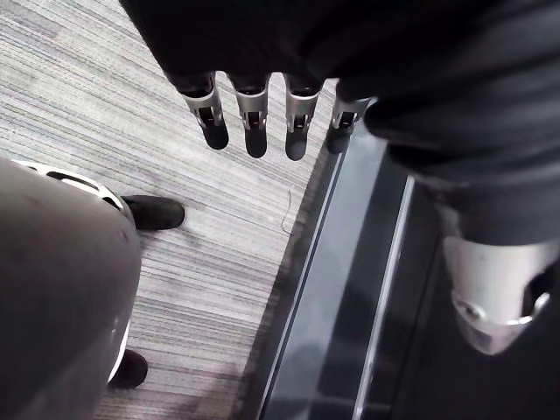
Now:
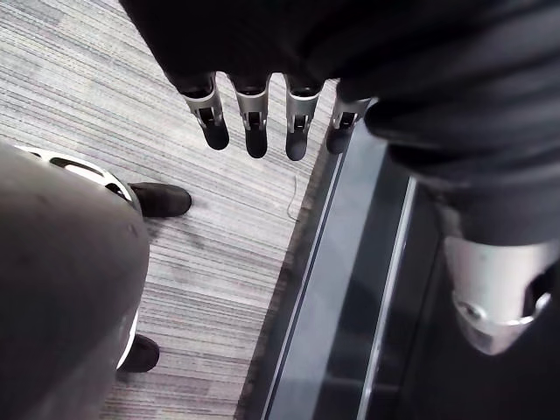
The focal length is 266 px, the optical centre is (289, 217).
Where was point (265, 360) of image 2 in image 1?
[256, 376]
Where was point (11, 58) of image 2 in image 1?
[7, 69]
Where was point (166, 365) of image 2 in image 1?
[154, 381]
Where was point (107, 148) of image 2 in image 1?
[100, 160]
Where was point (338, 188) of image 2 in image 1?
[331, 204]
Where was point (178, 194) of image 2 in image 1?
[172, 207]
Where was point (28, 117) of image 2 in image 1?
[22, 129]
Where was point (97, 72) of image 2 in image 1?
[93, 85]
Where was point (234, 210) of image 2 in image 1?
[228, 223]
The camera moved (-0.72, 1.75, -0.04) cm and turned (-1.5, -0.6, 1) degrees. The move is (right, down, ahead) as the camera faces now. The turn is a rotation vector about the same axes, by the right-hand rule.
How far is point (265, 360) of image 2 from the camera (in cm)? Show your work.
In image 1: (256, 376)
Lens distortion: small
Corrected for the turn = (256, 376) rotated by (1.5, 0.6, -1) degrees = (262, 367)
Shift in y = 367 - 360 = 7 px, too small to triangulate
Estimated depth ~ 65.1 cm
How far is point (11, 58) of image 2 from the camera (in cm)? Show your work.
In image 1: (7, 69)
Lens distortion: too large to triangulate
Estimated depth ~ 45.2 cm
